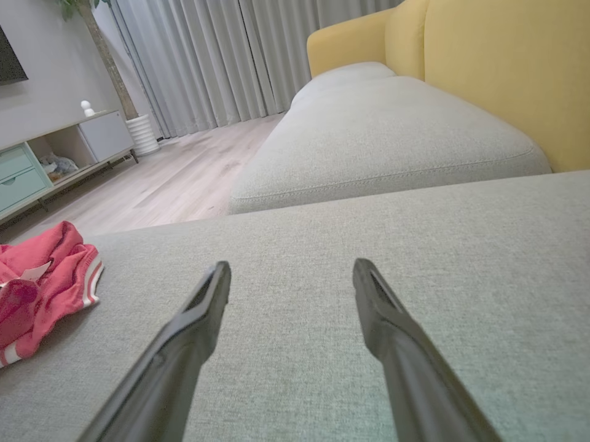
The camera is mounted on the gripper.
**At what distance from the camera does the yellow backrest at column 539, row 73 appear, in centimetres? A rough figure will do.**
About 53 centimetres.

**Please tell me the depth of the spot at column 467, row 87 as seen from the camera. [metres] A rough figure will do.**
About 0.86 metres.

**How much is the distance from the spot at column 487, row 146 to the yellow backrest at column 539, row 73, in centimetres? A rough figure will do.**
About 17 centimetres.

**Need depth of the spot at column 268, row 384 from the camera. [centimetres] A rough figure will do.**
About 15 centimetres.

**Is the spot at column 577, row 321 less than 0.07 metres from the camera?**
No.

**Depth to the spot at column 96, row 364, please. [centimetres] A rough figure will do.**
About 20 centimetres.

